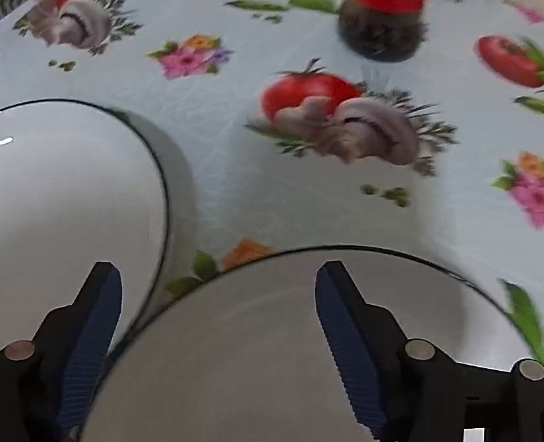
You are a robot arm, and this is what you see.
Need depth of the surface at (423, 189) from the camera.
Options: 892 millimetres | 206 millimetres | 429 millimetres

206 millimetres

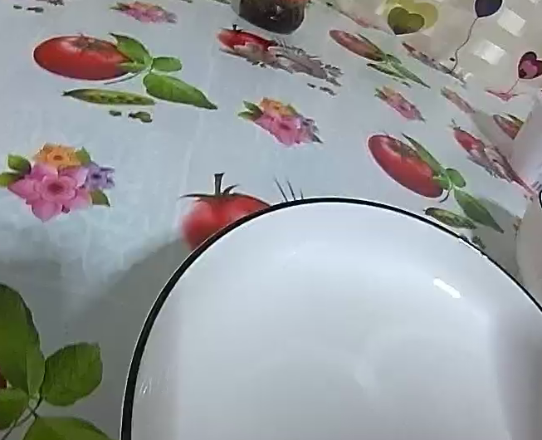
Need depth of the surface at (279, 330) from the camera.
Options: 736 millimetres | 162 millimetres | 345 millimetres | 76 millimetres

162 millimetres

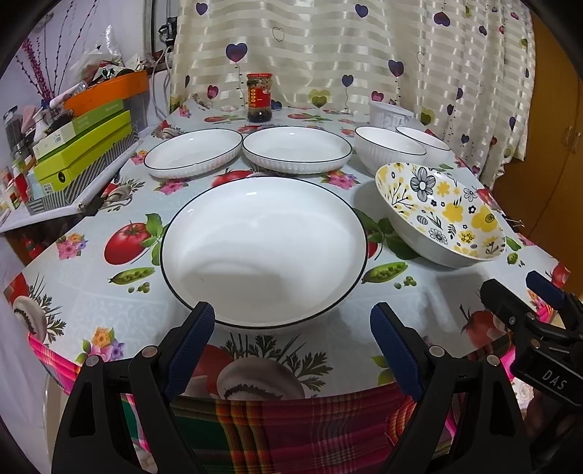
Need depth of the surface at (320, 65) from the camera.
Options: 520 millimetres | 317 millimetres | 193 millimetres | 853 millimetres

520 millimetres

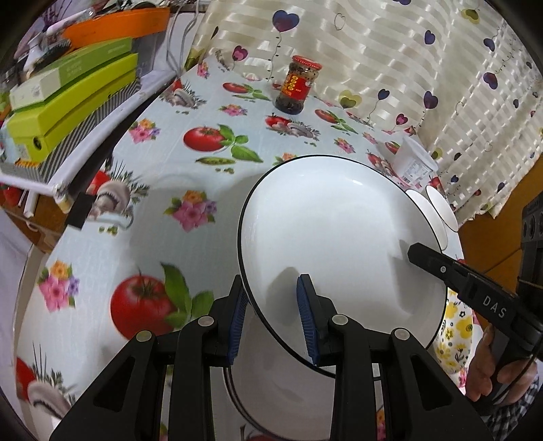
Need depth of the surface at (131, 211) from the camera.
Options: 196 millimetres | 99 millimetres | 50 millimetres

196 millimetres

